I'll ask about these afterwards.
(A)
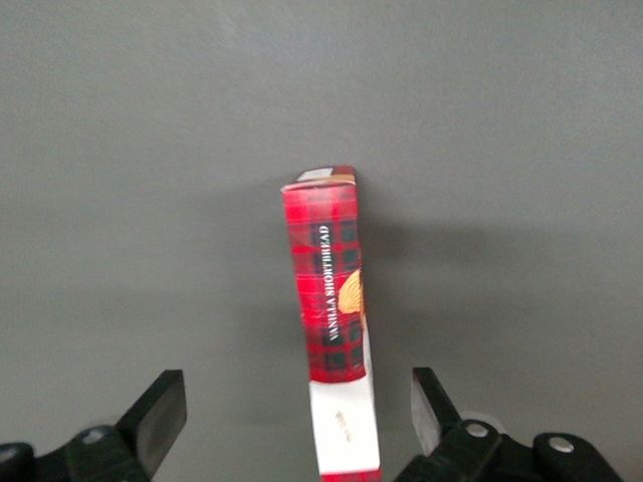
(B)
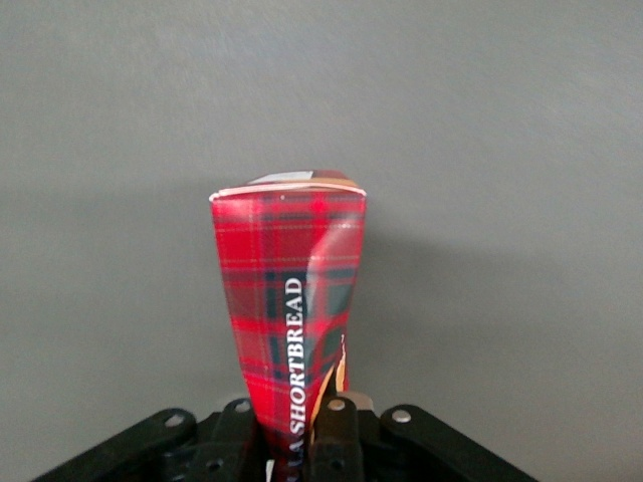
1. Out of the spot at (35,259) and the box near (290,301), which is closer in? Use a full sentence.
Of the spot at (35,259) and the box near (290,301), the shallower in depth is the box near (290,301).
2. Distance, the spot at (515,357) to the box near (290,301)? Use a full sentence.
A straight line from the spot at (515,357) to the box near (290,301) would be 10.8in long.
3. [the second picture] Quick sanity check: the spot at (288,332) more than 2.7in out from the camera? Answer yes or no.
Yes.
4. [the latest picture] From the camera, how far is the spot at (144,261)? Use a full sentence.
From where the picture was taken, the spot at (144,261) is about 10.7in away.
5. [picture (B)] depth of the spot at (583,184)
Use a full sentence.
In camera coordinates, the spot at (583,184) has a depth of 10.8in.
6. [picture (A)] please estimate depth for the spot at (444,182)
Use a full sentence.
The spot at (444,182) appears at a camera distance of 12.3in.
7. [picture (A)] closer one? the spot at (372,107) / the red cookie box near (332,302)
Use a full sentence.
Comparing the spot at (372,107) and the red cookie box near (332,302), the smaller distance from the camera belongs to the red cookie box near (332,302).
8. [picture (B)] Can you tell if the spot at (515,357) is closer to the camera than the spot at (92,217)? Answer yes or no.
No.
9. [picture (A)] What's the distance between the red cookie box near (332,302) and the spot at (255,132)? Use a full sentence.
The direct distance between the red cookie box near (332,302) and the spot at (255,132) works out to 6.1in.
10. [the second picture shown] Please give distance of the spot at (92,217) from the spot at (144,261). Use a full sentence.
A straight line from the spot at (92,217) to the spot at (144,261) would be 1.7in long.
